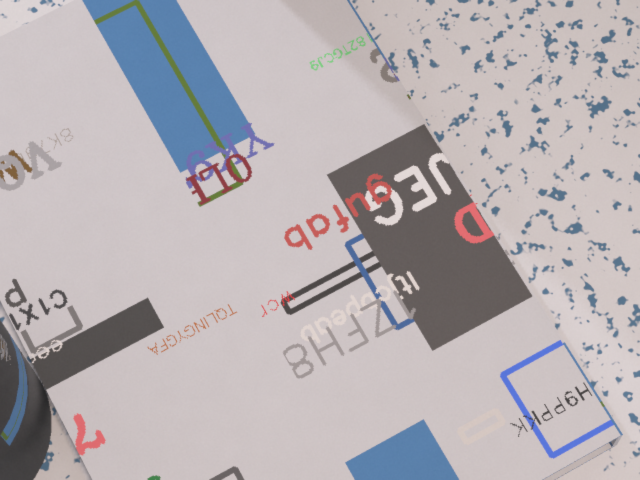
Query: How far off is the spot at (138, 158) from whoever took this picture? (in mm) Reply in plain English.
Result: The distance between the lens and the spot at (138, 158) is 565 mm.
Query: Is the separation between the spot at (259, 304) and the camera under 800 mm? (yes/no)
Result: Yes.
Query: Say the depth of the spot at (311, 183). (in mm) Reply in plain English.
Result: The estimated depth of the spot at (311, 183) from the camera is 560 mm.
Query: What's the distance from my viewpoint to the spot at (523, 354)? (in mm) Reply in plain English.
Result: In camera coordinates, the spot at (523, 354) has a depth of 539 mm.
